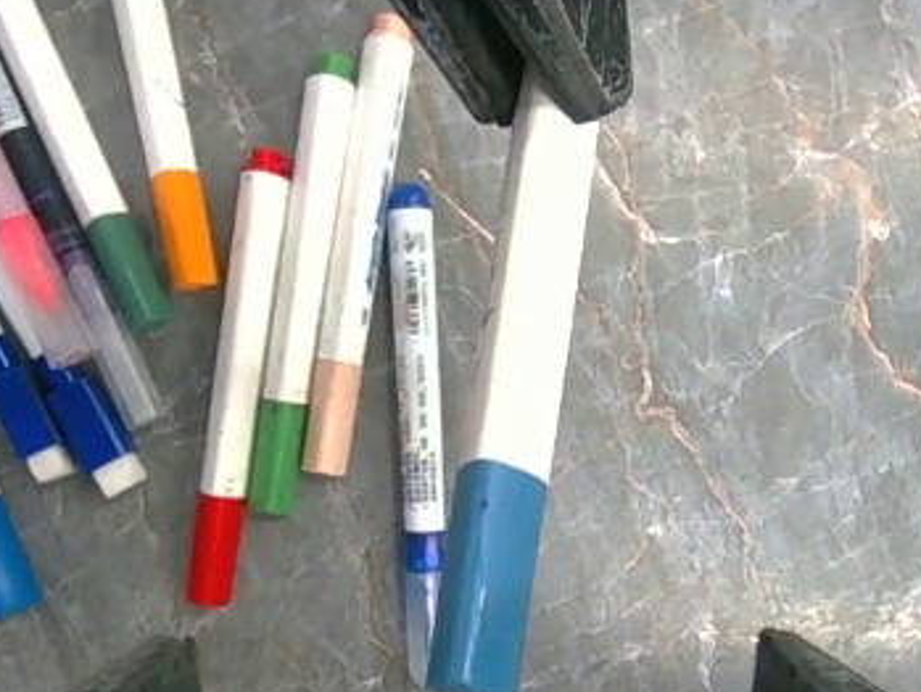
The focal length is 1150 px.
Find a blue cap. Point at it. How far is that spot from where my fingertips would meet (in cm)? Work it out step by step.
Where the fingertips would meet: at (472, 661), depth ≈ 14.9 cm
Blue cap: at (497, 489), depth ≈ 14.8 cm
Ahead = object depth − fingertip depth = 14.8 − 14.9 = -0.1 cm
Right of the fingertips ≈ 0.3 cm
Down from the fingertips ≈ -2.2 cm
Straight-line distance = √(ahead² + right² + down²) = √((-0.1)² + 0.3² + (-2.2)²) = 2.2 cm
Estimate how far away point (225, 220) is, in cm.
30.9
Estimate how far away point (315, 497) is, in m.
0.317
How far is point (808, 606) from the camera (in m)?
0.329
